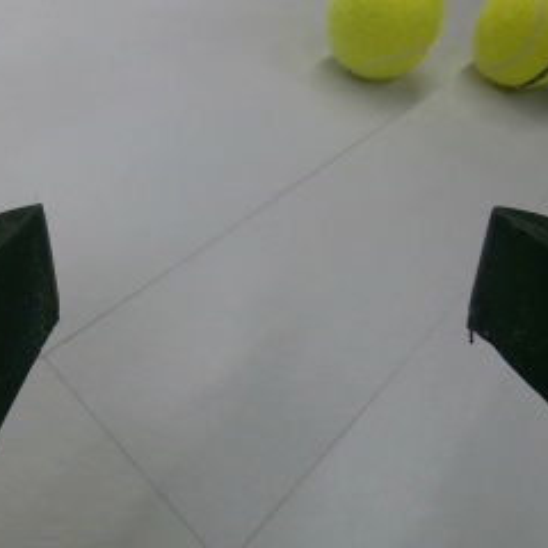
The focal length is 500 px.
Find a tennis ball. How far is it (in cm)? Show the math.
Location: (382, 30)
Endpoints: (329, 39), (434, 39)
Size in the image = 434 - 329 = 105 px
Real size ≈ 5.9 cm
Depth = focal length · real size / size in the image = 500 · 5.9 / 105 = 28.1 cm
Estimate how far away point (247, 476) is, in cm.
15.5
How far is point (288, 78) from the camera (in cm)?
30.8
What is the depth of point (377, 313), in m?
0.20
